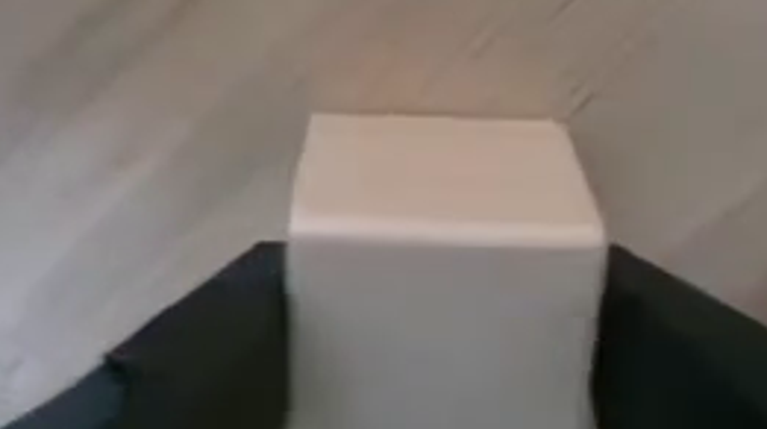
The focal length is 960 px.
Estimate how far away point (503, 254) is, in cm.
9.4
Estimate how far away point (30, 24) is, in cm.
11.4
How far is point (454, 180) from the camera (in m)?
0.10
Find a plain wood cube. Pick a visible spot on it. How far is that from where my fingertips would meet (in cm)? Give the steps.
Where the fingertips would meet: at (452, 293), depth ≈ 11.0 cm
Plain wood cube: at (445, 286), depth ≈ 9.5 cm
Ahead = object depth − fingertip depth = 9.5 − 11.0 = -1.5 cm
Right of the fingertips ≈ -0.2 cm
Down from the fingertips ≈ -0.3 cm
Straight-line distance = √(ahead² + right² + down²) = √((-1.5)² + (-0.2)² + (-0.3)²) = 1.5 cm
